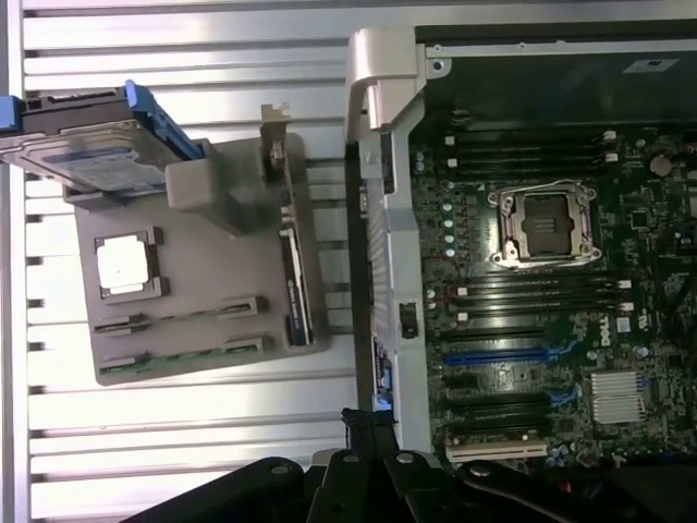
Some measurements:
foreground pick, point [413, 326] vs point [183, 356]: point [413, 326]
measured depth of point [681, 347]: 38.9 centimetres
point [460, 282] distance to camera: 38.3 centimetres
distance from camera to point [555, 375]: 38.7 centimetres
point [628, 253] distance from lens: 39.5 centimetres
